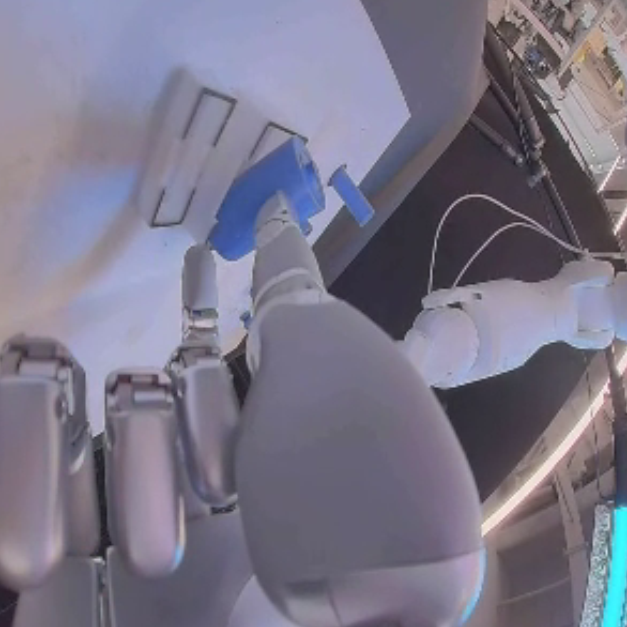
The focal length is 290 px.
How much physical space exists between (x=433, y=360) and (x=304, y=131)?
0.303 meters

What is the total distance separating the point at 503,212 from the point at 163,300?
75.0cm

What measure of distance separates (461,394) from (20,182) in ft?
3.396

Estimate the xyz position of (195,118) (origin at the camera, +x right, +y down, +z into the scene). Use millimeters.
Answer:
(-43, -62, 97)

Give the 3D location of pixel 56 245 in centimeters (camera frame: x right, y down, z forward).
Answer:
(-10.0, -2.4, 8.4)

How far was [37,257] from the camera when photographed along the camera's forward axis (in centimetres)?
7.8

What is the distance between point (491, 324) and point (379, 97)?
0.992ft

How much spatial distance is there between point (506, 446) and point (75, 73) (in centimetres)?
118.0

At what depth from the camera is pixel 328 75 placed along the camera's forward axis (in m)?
0.145

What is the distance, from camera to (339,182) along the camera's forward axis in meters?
0.232

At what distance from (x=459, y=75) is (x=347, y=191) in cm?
25.0

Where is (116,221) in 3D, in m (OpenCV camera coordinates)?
(-0.084, -0.034, 0.105)

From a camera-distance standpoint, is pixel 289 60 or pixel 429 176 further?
pixel 429 176

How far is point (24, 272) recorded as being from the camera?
0.076m

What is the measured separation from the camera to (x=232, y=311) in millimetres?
306

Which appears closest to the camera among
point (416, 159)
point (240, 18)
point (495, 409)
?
point (240, 18)

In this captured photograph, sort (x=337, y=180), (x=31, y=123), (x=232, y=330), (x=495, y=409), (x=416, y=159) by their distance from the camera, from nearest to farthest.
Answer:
(x=31, y=123), (x=337, y=180), (x=232, y=330), (x=416, y=159), (x=495, y=409)

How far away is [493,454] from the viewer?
87.9 cm

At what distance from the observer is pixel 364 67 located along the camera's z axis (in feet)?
0.540

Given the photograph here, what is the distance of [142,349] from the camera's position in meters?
0.203

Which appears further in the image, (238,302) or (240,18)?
(238,302)

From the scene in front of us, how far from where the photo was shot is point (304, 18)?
0.104 metres

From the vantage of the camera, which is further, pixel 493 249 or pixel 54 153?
pixel 493 249
